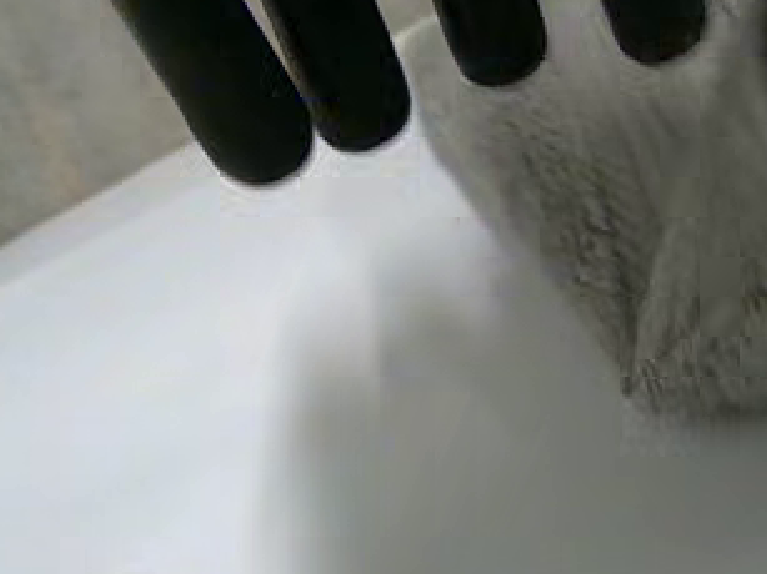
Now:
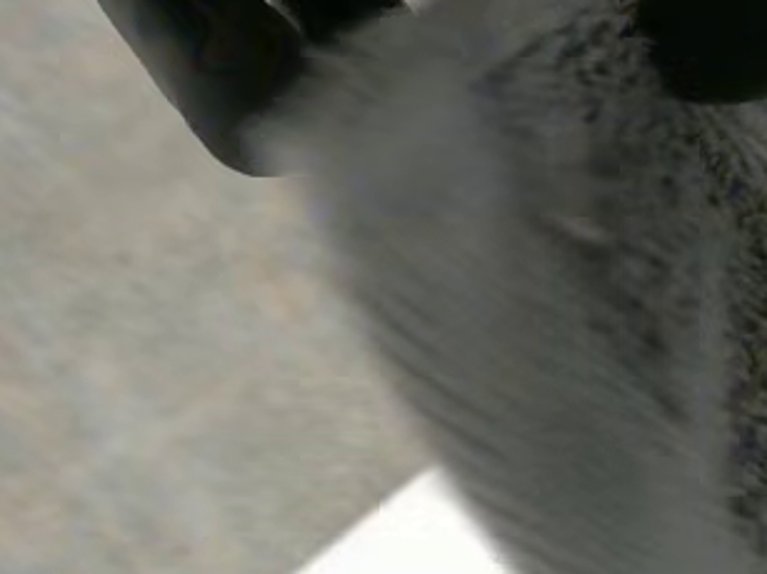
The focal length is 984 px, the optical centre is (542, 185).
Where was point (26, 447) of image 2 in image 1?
out of view
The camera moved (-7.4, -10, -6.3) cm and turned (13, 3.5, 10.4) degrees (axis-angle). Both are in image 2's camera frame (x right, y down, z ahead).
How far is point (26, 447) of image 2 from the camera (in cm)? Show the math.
Same point in image 1: out of view, so can't triangulate
Depth by eye: about 57.1 cm
